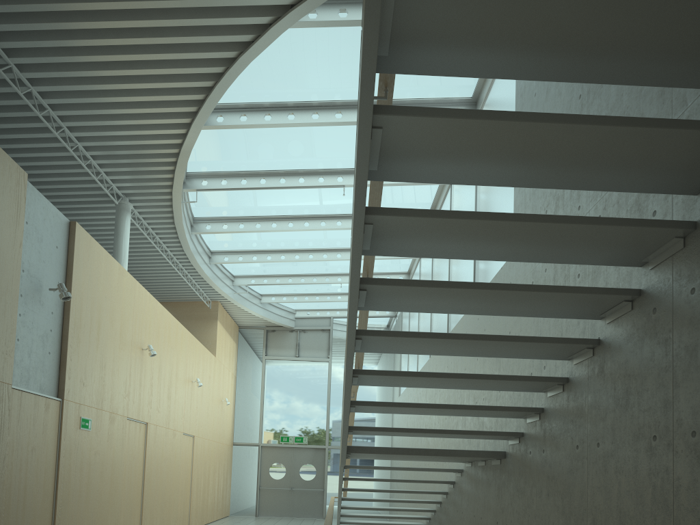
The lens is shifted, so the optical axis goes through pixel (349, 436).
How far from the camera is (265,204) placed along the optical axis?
33.2ft

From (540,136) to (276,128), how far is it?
258 inches

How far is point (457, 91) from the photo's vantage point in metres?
7.17

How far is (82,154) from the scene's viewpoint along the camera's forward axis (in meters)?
7.34

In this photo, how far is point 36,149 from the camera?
7.26 m

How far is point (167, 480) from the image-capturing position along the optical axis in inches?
421

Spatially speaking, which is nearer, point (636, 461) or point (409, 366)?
point (636, 461)

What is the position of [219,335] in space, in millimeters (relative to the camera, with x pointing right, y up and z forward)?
(-3311, 2556, 14689)

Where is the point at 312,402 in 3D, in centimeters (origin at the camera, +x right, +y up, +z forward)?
(-112, 102, 1739)

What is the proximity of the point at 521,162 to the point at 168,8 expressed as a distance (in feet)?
14.6

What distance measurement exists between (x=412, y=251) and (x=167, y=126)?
5334 mm

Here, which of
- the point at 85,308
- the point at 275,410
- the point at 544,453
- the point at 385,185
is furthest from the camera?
the point at 275,410

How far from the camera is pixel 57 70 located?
19.0 ft

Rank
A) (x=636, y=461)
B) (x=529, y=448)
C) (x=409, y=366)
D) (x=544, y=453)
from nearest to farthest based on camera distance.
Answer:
1. (x=636, y=461)
2. (x=544, y=453)
3. (x=529, y=448)
4. (x=409, y=366)

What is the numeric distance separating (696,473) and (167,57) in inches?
233

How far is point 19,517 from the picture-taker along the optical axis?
5.77 metres

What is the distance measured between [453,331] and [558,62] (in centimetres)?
629

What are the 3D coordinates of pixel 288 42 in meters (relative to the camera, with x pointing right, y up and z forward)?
(-0.65, 4.20, 6.19)

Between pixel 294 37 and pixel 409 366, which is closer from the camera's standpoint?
pixel 294 37

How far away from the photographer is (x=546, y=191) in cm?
465

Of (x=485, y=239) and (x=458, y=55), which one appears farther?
(x=485, y=239)

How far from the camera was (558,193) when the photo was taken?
4.39m

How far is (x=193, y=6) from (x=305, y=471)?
13.2m
